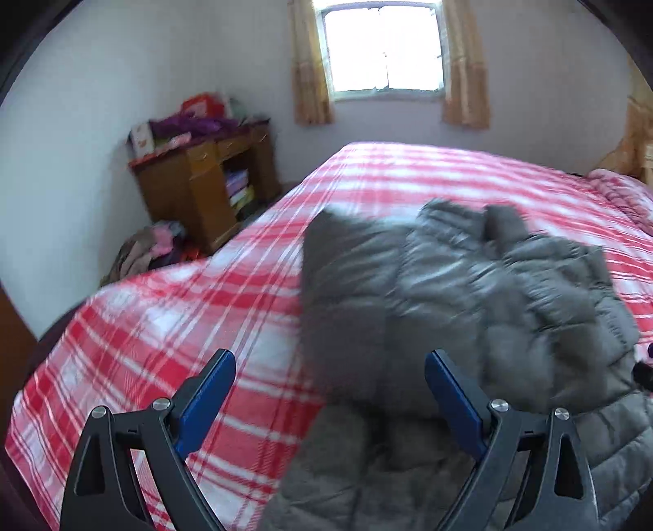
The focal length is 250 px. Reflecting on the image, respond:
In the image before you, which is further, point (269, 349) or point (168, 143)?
point (168, 143)

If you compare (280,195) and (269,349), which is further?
(280,195)

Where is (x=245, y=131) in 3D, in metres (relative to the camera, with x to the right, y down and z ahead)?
(-0.661, -1.175, 1.640)

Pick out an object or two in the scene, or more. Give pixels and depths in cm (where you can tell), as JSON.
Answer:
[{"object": "wooden desk", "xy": [204, 180], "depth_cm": 133.8}, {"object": "curtained window", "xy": [384, 45]}, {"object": "grey quilted puffer jacket", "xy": [469, 294]}]

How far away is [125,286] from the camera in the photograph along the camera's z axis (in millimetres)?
353

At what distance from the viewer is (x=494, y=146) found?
1.59m

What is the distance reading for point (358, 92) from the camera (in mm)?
1706

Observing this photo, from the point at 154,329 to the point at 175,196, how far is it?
142.6 cm

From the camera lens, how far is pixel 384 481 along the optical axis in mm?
127

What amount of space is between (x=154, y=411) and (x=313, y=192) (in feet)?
2.02

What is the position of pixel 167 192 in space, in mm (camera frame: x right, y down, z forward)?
(-1049, -575, 1309)

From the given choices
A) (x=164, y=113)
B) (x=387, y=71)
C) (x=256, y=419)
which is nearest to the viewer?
(x=256, y=419)

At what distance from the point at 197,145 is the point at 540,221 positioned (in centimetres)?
165.6

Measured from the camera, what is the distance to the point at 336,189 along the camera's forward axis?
0.61 metres

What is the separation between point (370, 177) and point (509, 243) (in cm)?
46.6

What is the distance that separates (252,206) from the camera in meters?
2.03

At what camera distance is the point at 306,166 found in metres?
2.20

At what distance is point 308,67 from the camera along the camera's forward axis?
59.45 inches
